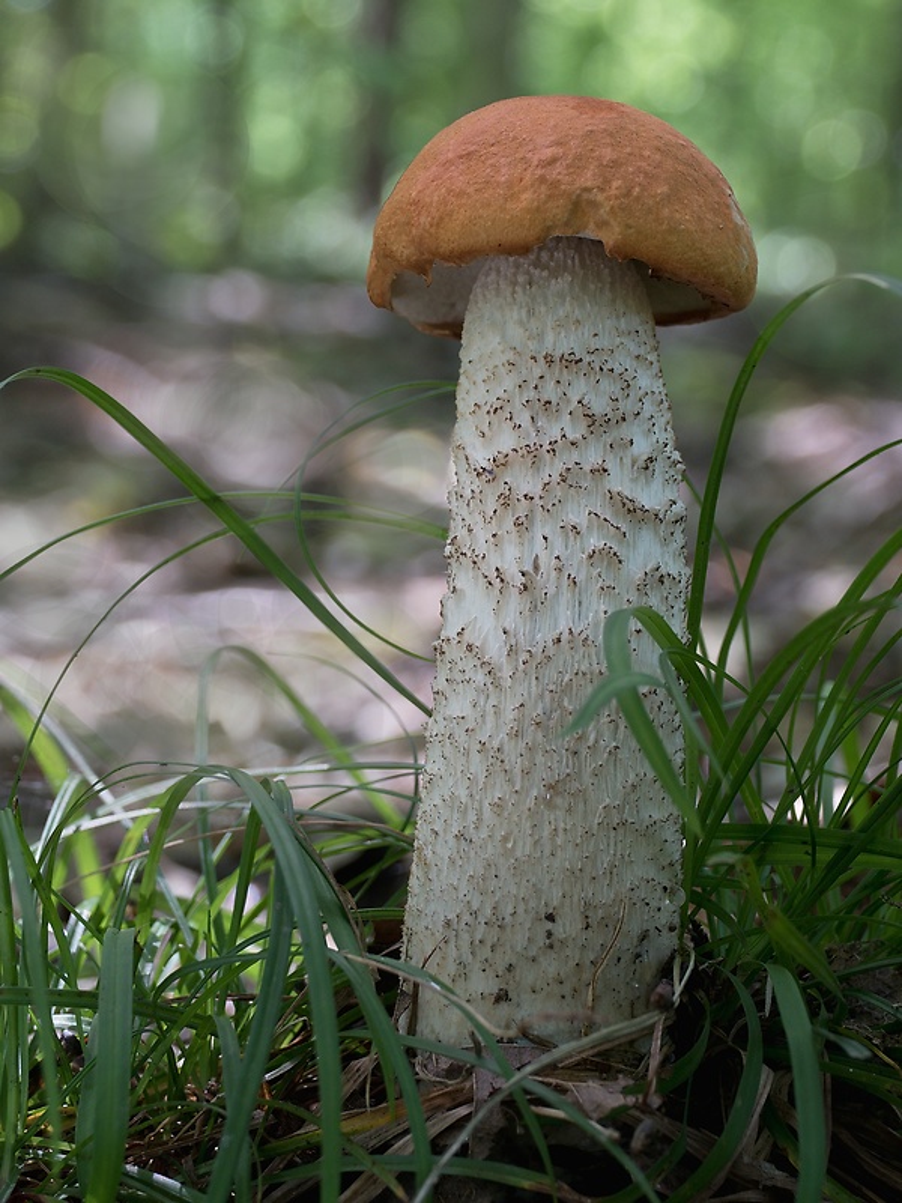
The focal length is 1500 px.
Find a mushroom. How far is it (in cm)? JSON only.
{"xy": [555, 548], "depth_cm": 26.8}
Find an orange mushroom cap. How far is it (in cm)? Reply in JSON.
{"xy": [559, 196], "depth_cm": 25.3}
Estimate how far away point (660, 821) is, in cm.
26.8
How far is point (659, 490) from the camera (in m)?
0.274
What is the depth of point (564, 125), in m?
0.259
